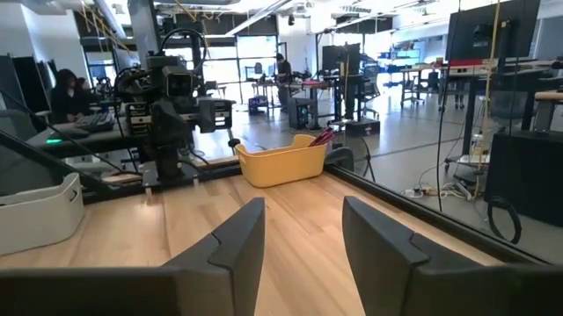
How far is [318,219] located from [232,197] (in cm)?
19.8

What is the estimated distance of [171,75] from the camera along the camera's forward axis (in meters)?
0.495

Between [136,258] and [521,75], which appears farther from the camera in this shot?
[521,75]

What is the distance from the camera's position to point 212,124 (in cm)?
52.5

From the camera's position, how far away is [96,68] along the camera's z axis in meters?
4.489

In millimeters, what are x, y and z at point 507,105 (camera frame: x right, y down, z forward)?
(2054, -485, 2531)

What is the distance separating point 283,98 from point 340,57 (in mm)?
1365

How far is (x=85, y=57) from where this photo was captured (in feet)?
14.501

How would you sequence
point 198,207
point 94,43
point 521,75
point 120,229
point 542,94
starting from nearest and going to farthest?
point 120,229 < point 198,207 < point 542,94 < point 521,75 < point 94,43

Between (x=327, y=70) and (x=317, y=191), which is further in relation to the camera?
(x=327, y=70)

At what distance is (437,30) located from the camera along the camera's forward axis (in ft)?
15.668

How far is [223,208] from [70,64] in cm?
514.3

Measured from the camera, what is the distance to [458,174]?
266.6cm

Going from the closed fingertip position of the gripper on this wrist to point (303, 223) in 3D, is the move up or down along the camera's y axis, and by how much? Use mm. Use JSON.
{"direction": "down", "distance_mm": 88}

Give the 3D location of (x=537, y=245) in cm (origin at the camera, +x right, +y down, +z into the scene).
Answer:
(153.2, 51.0, 167.1)

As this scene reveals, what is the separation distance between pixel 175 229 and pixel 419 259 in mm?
479

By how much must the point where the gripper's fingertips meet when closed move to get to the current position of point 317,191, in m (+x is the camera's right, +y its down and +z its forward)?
(0.070, 0.049, 0.489)

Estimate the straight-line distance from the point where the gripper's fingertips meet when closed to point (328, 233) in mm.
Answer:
355

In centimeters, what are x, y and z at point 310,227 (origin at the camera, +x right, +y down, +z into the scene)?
(5.1, 11.1, 46.2)

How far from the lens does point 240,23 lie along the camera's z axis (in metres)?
4.943

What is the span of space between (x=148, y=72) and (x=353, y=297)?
505 millimetres

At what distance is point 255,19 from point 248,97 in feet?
4.344

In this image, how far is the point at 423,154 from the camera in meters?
3.427

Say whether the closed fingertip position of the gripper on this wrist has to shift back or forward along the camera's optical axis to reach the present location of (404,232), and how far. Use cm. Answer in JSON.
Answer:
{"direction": "back", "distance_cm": 3.4}

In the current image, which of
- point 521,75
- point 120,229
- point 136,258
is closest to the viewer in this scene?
point 136,258

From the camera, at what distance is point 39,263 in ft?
1.346

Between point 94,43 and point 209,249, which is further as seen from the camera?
point 94,43
